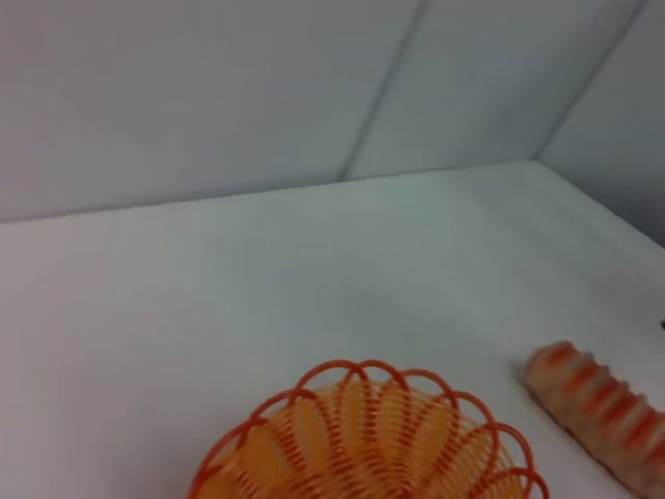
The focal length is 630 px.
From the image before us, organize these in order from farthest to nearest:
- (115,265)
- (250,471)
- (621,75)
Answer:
(621,75) → (115,265) → (250,471)

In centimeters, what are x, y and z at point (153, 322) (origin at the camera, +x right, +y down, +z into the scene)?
(-9.9, 4.1, 36.7)

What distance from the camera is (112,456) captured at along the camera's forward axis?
0.29 meters

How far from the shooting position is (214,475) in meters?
0.25

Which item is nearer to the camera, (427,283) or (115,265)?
(115,265)

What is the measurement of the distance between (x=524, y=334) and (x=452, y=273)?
0.249 feet

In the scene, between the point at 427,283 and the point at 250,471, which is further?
the point at 427,283

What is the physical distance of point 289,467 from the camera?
29.0cm

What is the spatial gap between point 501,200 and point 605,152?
8.66 inches

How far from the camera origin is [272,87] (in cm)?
46.2

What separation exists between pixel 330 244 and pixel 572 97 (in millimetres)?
474

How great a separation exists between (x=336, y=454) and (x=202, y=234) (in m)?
0.20

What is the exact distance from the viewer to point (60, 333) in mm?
338

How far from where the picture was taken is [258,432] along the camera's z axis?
27.3 centimetres

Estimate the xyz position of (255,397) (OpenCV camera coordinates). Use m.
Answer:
(-0.039, 0.080, 0.350)

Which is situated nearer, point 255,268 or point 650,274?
point 255,268

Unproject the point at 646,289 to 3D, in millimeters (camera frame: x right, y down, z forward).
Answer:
(330, 38, 656)

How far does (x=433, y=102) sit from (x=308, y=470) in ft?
1.36

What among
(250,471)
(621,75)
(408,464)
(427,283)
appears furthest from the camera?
(621,75)

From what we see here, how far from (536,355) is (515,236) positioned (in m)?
0.23

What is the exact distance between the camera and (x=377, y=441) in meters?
0.32

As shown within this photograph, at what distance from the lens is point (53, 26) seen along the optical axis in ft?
1.09

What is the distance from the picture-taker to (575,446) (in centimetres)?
41.6
